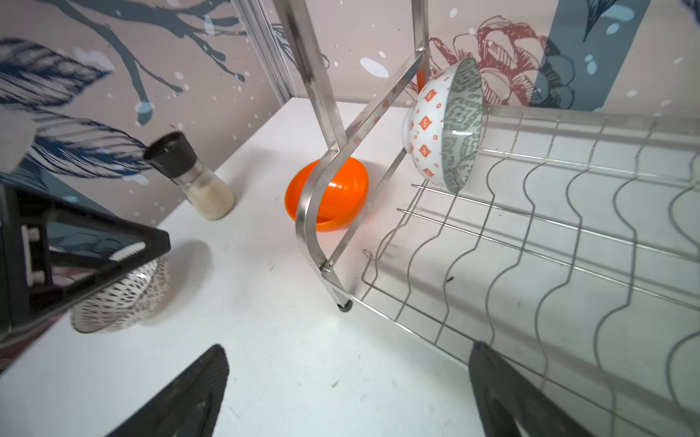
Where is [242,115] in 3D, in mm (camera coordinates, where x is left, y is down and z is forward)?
(261, -228, 601)

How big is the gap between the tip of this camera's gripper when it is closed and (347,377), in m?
0.170

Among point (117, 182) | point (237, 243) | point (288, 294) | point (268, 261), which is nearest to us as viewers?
point (288, 294)

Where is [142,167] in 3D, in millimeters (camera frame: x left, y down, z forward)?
(397, -86, 470)

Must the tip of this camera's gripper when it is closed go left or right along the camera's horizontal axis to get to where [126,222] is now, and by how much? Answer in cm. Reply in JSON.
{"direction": "left", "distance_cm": 14.6}

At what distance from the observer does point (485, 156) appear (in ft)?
1.147

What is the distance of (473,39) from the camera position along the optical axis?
38.0 centimetres

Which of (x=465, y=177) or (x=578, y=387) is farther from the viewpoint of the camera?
(x=465, y=177)

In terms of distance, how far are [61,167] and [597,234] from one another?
2.377ft

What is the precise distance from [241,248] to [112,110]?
1.069 ft

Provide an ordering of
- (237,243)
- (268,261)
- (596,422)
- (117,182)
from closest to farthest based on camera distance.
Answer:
(596,422) < (268,261) < (237,243) < (117,182)

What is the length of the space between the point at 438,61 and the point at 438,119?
296 mm

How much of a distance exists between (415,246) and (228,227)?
29.8cm

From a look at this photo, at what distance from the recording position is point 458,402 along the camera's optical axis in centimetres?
20.4

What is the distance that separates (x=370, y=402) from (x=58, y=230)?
21.41 inches

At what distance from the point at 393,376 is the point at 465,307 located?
0.093 metres

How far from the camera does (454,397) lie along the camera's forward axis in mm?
206

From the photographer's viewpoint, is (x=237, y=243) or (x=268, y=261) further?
(x=237, y=243)

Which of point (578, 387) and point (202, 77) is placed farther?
point (202, 77)

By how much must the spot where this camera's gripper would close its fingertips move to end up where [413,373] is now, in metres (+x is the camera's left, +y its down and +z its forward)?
(-0.060, 0.085, 0.129)

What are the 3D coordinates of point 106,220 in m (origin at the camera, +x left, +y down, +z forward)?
(0.151, 0.003, 0.153)

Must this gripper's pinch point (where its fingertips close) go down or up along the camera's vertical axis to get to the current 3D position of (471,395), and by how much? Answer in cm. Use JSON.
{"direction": "down", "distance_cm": 9.0}

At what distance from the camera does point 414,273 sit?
276mm

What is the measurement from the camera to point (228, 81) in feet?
1.820

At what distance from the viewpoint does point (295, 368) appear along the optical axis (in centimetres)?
25.2

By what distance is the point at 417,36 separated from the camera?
24.8 cm

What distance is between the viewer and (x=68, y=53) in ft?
1.194
